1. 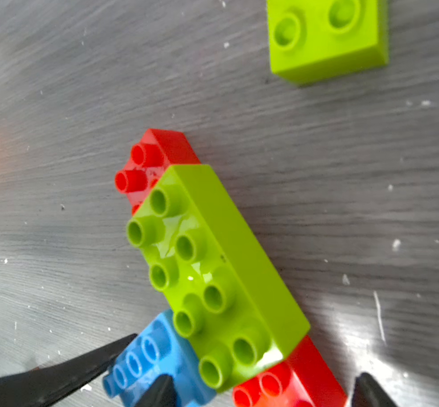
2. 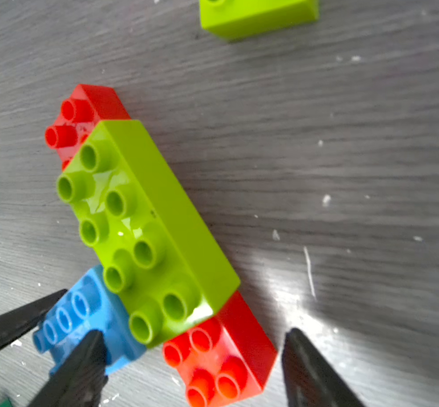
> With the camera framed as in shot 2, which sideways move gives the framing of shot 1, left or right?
Left.
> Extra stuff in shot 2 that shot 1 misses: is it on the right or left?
Right.
